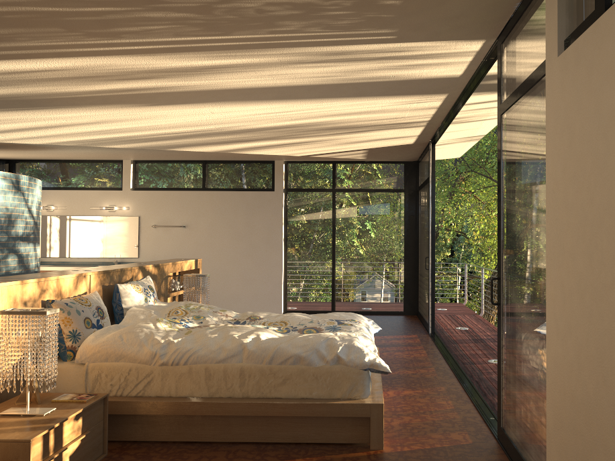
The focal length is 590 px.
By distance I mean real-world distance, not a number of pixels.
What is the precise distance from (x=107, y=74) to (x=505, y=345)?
8.92 feet

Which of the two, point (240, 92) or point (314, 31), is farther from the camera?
point (240, 92)

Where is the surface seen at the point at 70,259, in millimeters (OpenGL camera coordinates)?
(-3786, -462, -9917)

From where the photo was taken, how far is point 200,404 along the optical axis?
3.55 meters

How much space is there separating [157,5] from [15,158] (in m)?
7.53

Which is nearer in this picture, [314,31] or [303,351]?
[314,31]

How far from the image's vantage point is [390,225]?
9.51m

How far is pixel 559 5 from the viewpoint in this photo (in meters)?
2.34

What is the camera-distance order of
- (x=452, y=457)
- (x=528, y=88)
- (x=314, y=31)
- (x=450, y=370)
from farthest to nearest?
(x=450, y=370) → (x=452, y=457) → (x=314, y=31) → (x=528, y=88)

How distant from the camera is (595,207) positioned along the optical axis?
1.93 meters

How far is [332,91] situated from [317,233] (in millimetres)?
5370

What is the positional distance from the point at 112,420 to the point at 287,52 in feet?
7.91

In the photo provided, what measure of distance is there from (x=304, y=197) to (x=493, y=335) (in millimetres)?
3815

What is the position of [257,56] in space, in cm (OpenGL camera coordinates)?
(-28, 98, -338)

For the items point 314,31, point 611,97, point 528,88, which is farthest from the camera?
point 314,31

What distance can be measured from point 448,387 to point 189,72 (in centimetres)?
318

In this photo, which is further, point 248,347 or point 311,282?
point 311,282

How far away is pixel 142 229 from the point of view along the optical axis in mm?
9806

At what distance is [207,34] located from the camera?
9.70ft

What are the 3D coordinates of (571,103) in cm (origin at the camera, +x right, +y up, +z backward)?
(100, 49, -218)

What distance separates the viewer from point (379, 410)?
11.3 ft

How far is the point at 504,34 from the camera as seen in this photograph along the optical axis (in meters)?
3.40

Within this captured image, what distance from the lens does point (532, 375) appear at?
2821 mm
